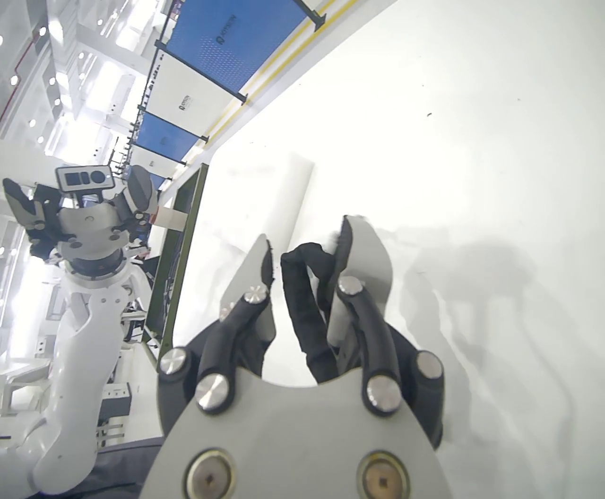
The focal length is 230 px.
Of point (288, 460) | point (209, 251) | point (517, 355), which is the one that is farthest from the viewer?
point (209, 251)

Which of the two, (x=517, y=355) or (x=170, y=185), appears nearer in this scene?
(x=517, y=355)

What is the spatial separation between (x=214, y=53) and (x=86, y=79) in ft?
17.049

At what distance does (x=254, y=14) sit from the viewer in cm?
201.2

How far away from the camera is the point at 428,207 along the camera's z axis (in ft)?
0.651

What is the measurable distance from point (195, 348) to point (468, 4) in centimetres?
37.1

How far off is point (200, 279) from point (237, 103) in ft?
11.011

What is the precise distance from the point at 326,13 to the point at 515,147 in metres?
2.722

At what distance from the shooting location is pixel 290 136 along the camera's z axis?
1.306 ft

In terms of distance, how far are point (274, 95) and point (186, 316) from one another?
8.404 feet

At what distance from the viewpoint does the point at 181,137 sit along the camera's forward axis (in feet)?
12.495

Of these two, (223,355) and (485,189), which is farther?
(485,189)

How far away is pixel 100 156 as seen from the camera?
5.143 metres

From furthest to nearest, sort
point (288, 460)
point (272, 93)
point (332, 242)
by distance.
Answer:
point (272, 93) > point (332, 242) > point (288, 460)

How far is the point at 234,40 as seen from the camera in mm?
2255

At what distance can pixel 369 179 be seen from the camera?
25.3 centimetres

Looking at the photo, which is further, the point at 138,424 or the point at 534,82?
the point at 138,424

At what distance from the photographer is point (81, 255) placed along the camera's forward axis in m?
0.255

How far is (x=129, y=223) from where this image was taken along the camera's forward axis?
0.858 feet

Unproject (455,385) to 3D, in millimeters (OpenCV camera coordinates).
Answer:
(108, 103, 154)

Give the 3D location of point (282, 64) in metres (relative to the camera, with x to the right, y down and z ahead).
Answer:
(-0.226, -1.940, 2.422)

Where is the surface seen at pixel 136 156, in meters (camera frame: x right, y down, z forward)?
(-3.184, -1.614, 4.187)

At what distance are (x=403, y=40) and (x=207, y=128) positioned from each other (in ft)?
13.581
